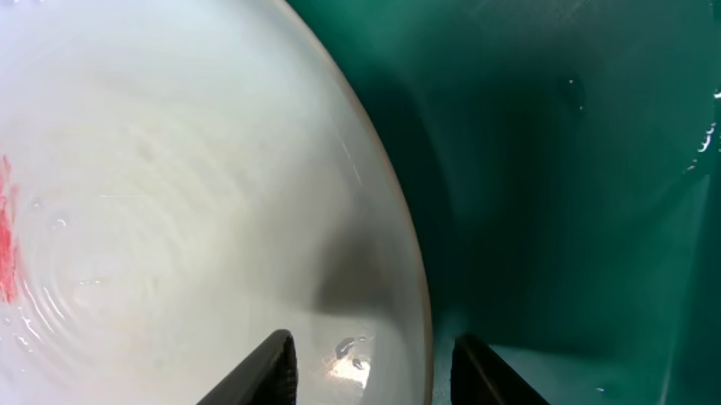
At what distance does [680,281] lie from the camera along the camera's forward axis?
0.092 m

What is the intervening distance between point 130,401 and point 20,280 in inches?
1.79

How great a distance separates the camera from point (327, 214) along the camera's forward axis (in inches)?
3.99

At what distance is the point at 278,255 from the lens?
0.106 meters

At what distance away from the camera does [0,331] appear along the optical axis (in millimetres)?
135

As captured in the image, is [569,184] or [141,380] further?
[141,380]

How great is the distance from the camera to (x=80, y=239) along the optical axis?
120mm

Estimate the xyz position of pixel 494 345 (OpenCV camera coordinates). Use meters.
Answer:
(0.031, 0.033, 0.104)

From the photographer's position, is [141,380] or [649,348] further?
[141,380]

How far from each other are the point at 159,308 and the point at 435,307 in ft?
0.228

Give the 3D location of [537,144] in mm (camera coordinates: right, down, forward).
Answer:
(37, -12, 93)

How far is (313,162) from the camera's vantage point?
100 mm

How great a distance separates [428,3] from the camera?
0.093 metres

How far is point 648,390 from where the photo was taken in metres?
0.098

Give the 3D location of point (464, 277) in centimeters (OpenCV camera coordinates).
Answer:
(2.3, 1.7, 10.2)

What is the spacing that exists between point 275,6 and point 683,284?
103 mm

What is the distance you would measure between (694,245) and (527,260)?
3.2 cm

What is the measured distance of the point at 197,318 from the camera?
0.378ft

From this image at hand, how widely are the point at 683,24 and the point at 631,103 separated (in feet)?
0.054
